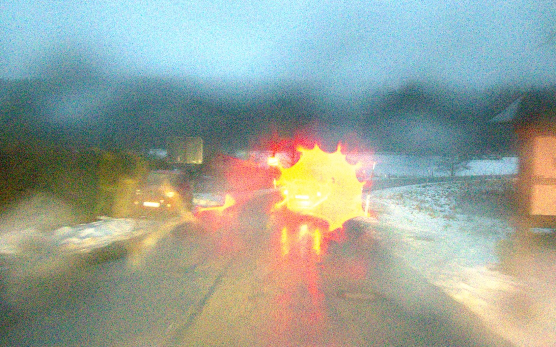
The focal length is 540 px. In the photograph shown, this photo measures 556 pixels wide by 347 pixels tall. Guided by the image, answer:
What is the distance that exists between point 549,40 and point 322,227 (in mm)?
11091

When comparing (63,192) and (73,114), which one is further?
(73,114)

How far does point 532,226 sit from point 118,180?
13204mm

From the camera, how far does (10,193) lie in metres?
11.1

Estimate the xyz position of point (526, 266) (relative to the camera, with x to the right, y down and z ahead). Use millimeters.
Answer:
(3791, 1362, 8260)

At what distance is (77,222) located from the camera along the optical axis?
1499cm

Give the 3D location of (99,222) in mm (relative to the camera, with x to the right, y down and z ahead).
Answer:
(-5181, 1355, 15848)

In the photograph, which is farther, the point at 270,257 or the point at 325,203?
the point at 325,203

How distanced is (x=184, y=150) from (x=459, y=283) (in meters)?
21.0

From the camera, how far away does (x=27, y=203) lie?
41.0ft

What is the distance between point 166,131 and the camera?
1078 inches

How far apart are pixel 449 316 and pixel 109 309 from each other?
13.0 ft

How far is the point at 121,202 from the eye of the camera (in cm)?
1868

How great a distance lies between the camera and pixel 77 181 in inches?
582

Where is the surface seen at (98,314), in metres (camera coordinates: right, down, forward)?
(-1.98, 1.49, 6.00)

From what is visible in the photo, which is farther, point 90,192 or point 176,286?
point 90,192

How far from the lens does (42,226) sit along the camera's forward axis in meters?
12.8

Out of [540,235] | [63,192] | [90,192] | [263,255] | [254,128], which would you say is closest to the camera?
[540,235]

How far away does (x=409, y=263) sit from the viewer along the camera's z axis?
10561 millimetres

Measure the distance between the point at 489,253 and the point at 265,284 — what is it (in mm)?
7492

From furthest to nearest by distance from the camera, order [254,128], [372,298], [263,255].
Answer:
1. [254,128]
2. [263,255]
3. [372,298]

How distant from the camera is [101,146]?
19.0 metres

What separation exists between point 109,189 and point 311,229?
7.50m
